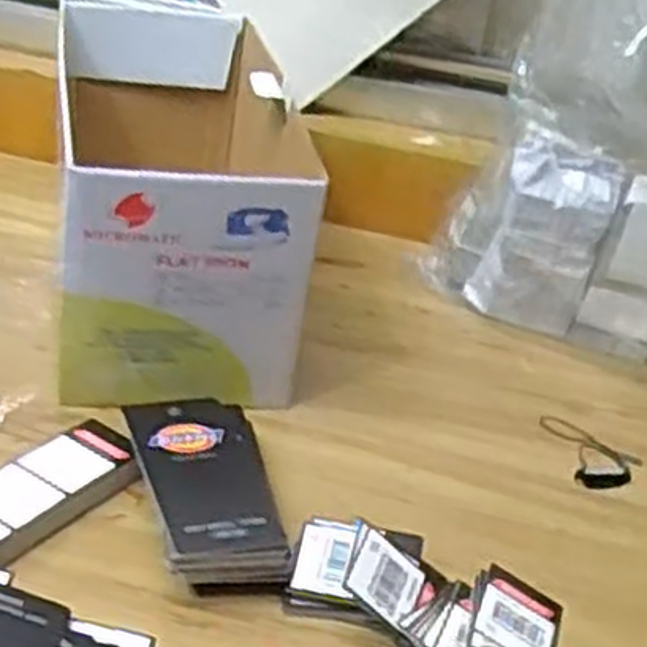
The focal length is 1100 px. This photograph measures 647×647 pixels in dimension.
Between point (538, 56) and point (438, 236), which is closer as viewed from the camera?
point (538, 56)

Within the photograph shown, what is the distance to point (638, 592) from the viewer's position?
51.9cm

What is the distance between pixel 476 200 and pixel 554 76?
11.5cm

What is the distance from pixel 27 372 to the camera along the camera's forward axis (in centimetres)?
70.4

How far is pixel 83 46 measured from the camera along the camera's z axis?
0.74 metres

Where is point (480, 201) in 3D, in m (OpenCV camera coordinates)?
(0.102, -0.079, 0.732)

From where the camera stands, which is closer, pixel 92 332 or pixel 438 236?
pixel 92 332

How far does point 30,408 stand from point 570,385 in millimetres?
324

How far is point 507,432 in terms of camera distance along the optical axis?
617mm

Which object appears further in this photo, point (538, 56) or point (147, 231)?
point (538, 56)

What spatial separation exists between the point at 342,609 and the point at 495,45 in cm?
47.8

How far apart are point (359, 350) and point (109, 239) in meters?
0.20

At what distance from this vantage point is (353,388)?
24.92 inches

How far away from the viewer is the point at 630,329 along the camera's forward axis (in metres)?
0.69

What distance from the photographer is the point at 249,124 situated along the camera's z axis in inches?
31.07

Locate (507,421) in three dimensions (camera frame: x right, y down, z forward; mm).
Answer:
(104, 56, 629)

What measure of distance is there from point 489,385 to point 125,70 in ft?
1.05

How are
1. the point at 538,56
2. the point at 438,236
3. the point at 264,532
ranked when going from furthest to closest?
the point at 438,236
the point at 538,56
the point at 264,532

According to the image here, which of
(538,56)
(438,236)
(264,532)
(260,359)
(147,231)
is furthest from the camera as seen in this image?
(438,236)

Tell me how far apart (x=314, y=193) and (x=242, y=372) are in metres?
0.10

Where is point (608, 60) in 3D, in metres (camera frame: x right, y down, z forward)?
(0.155, -0.142, 0.621)

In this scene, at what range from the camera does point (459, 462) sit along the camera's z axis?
0.59 m

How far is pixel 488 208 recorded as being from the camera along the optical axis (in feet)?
2.39
